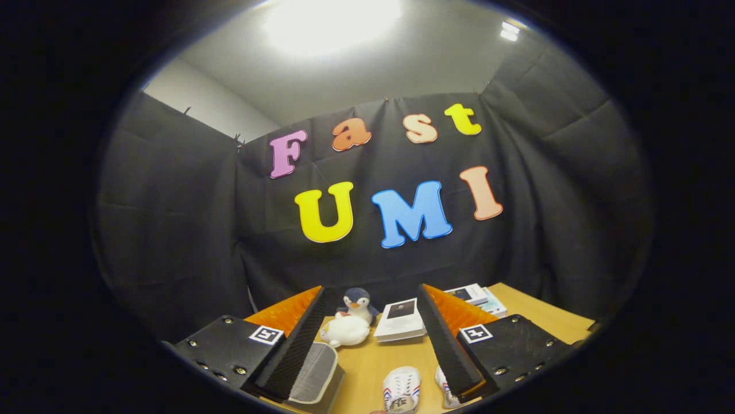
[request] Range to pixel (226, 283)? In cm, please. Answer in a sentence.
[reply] The depth of pixel (226, 283) is 73.9 centimeters.
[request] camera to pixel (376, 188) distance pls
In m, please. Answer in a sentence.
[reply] Measured from the camera, pixel (376, 188) is 0.922 meters away.
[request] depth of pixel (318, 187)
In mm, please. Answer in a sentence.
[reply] Pixel (318, 187) appears at a camera distance of 956 millimeters.
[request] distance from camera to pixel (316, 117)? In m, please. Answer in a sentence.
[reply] The camera sees pixel (316, 117) at a depth of 1.029 meters.
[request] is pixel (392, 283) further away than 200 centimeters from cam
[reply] No
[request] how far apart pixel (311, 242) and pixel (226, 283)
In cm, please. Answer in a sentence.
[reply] Pixel (311, 242) and pixel (226, 283) are 59.3 centimeters apart.
